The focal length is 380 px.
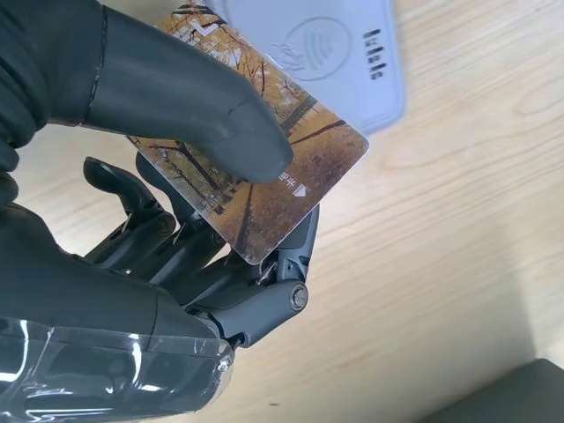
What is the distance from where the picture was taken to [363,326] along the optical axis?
303 millimetres

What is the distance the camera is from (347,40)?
210mm

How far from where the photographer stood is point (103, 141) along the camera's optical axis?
210 millimetres

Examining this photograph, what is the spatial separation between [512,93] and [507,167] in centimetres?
5.3

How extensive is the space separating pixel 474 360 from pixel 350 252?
19.0 cm

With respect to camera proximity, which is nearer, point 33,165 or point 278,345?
point 33,165

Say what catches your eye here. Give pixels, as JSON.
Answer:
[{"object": "id card", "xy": [278, 205]}]

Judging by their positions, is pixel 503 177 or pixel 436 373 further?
pixel 436 373

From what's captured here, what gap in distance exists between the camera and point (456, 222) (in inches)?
11.07

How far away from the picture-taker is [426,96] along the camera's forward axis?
9.26 inches

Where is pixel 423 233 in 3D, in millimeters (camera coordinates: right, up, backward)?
(103, -16, -278)

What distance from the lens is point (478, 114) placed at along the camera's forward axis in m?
0.25

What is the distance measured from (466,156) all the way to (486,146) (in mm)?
15

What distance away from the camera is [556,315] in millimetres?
357

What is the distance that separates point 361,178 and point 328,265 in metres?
0.07

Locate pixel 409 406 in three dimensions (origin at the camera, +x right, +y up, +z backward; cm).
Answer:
(12.1, -18.5, -35.6)

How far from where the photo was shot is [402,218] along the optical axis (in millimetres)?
268
